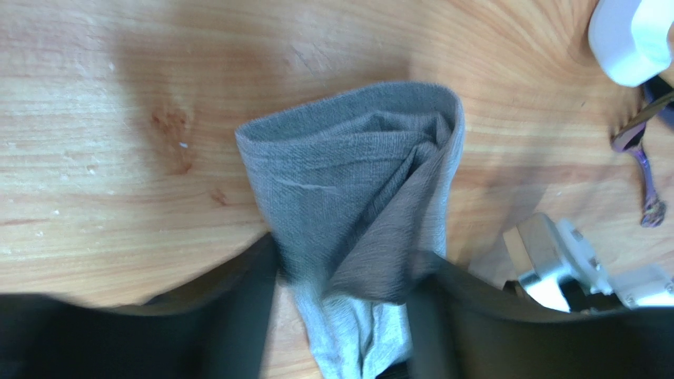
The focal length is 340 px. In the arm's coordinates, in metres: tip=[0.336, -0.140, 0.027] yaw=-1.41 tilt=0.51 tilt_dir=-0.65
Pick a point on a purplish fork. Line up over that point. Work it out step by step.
Purplish fork: at (647, 186)
Spot straight below the gripper: (340, 236)
Gap right in the picture ~ 0.265 m
Gap up in the picture ~ -0.036 m, after correcting for the viewing angle (in raw pixels, the point is above the landing spot)
Picture right, in the arm's axes = (cos(yaw), sin(yaw)) = (cos(-1.41), sin(-1.41)) = (0.160, -0.987)
Picture up, in the arm's axes = (-sin(yaw), cos(yaw)) = (0.987, 0.160)
Move = gap right * picture right + gap up * picture up = 0.265 * (0.160, -0.987) + (-0.036) * (0.987, 0.160) = (0.007, -0.267) m
Target = tip + move = (0.336, -0.140) + (0.007, -0.267) = (0.343, -0.407) m
Distance to move = sqrt(0.007**2 + (-0.267)**2) = 0.267 m
Lined up before moving (within 0.02 m)? 0.267 >= 0.02, so no
